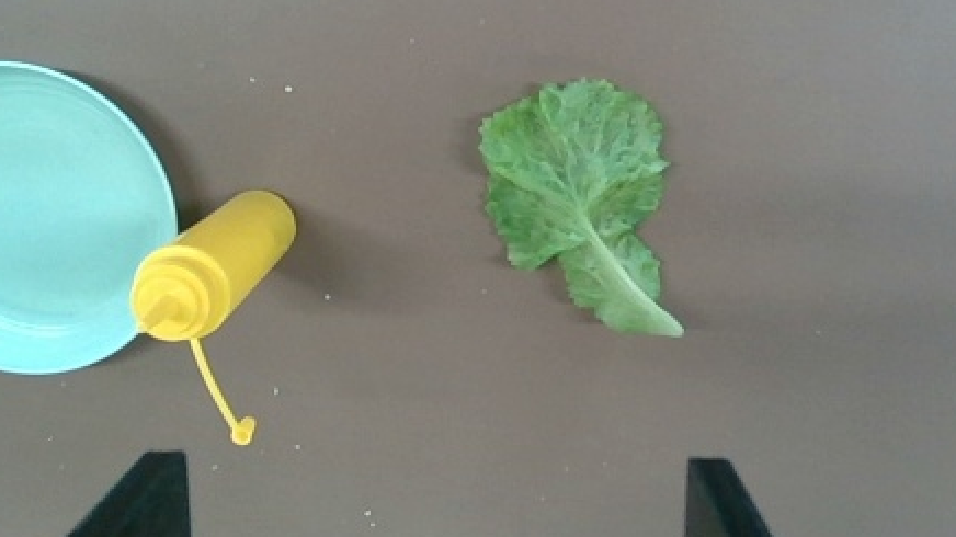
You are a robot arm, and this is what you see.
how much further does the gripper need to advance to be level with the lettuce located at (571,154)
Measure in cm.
35.7 cm
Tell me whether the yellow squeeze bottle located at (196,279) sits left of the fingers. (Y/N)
Y
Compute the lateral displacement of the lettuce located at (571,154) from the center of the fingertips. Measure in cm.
5.6 cm right
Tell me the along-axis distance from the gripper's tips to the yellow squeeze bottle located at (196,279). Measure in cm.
22.9 cm
